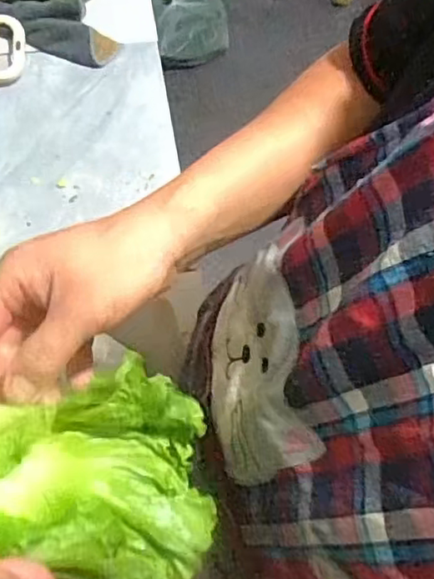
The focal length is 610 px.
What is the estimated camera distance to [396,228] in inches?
10.93

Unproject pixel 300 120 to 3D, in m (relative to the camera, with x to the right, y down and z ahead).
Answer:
(0.055, -0.113, 0.401)

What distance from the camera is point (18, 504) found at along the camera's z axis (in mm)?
323

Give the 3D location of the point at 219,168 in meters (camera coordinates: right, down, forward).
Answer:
(0.001, -0.078, 0.384)

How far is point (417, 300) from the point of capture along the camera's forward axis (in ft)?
0.869

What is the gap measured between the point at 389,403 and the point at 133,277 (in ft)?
0.494

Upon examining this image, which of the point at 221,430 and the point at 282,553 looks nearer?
the point at 282,553

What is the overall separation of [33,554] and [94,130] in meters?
0.558

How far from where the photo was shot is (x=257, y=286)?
14.92 inches

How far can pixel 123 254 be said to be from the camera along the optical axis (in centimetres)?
35.4

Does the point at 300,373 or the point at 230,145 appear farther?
the point at 230,145

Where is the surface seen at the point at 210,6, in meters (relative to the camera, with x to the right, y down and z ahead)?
(-0.017, -0.903, 1.831)

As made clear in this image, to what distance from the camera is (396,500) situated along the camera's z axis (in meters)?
0.277

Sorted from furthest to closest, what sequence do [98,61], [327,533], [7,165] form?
1. [98,61]
2. [7,165]
3. [327,533]

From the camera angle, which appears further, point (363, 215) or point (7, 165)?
point (7, 165)

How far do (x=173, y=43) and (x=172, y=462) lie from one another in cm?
161.8

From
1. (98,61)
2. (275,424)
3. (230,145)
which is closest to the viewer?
(275,424)

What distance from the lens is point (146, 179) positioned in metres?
0.740

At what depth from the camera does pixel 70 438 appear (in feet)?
1.181

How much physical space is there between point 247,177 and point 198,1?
1665 mm

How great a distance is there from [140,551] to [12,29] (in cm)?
67.9

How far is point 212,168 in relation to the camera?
38.4 centimetres

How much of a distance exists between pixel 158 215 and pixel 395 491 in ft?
0.617
